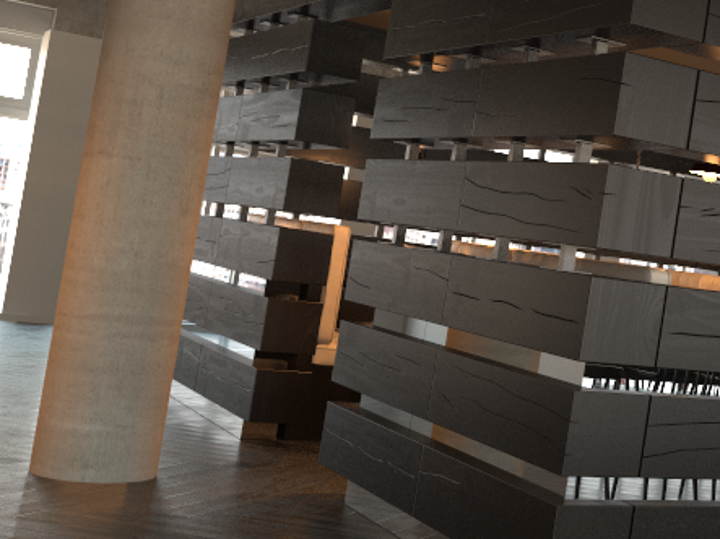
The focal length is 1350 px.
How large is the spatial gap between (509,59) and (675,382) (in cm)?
188

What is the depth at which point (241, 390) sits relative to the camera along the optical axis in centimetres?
831

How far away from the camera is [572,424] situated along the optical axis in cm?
463

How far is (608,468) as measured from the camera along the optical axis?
15.4ft

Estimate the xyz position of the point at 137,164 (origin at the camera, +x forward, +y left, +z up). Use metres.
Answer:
(6.77, 0.90, 0.47)

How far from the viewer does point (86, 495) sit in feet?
21.4

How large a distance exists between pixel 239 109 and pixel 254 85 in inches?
14.7

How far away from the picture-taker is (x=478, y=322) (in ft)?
17.8

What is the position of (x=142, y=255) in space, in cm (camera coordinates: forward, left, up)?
(679, 88, 7)

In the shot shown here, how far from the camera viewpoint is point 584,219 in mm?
4719

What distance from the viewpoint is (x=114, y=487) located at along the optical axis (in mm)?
6729

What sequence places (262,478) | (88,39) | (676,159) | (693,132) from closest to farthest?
1. (693,132)
2. (262,478)
3. (676,159)
4. (88,39)

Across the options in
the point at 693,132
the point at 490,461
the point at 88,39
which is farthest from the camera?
the point at 88,39

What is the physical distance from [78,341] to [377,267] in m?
1.28

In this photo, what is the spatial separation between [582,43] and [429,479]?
5.99ft

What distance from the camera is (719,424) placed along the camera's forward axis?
15.8 feet

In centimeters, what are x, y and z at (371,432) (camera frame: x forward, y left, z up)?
(635, -6, -71)

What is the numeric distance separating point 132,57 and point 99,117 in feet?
1.00

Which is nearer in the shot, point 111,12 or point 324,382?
point 111,12

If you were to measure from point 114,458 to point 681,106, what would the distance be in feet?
10.7

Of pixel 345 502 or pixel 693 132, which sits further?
pixel 345 502

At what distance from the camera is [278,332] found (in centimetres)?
812

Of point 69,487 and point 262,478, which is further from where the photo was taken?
point 262,478
